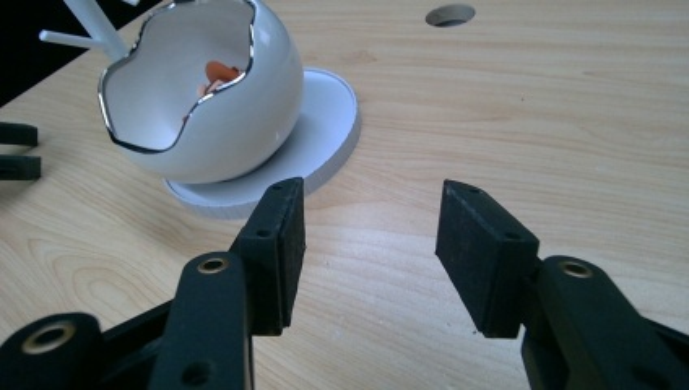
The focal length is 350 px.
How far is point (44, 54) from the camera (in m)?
0.77
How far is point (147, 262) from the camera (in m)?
0.24
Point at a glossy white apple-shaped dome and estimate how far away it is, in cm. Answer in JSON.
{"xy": [199, 140], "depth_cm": 19.3}
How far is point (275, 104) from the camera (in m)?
0.21
